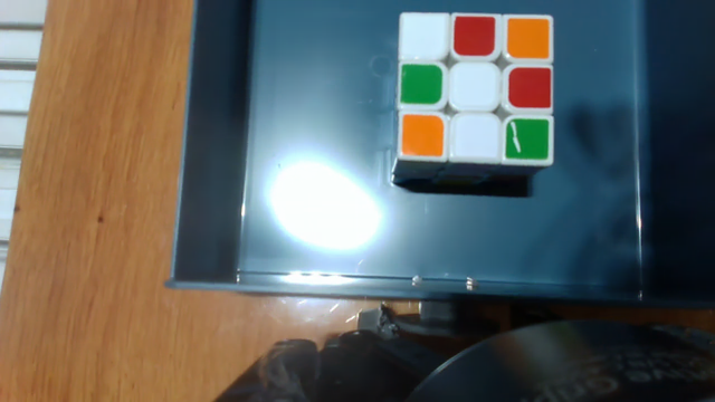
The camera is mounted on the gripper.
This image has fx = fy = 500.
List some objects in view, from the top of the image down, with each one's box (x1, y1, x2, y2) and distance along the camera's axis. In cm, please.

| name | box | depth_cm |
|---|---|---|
| dark blue tray | [169, 0, 715, 306] | 23.6 |
| rubik's cube | [393, 12, 554, 182] | 17.9 |

